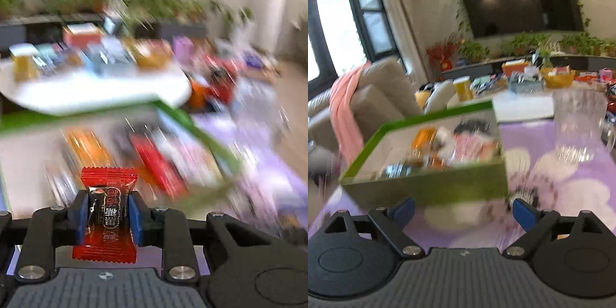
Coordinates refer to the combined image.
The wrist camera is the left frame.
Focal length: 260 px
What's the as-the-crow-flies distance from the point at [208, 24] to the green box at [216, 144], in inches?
Approx. 115.8 inches.

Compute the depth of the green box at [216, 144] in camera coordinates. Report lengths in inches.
Approx. 13.9 inches.

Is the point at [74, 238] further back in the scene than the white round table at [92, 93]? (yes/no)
No.

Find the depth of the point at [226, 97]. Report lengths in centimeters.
Approx. 103.2 centimeters.

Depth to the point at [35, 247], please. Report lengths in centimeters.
Approx. 6.9 centimeters.

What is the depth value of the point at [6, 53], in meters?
Approx. 1.825 meters.

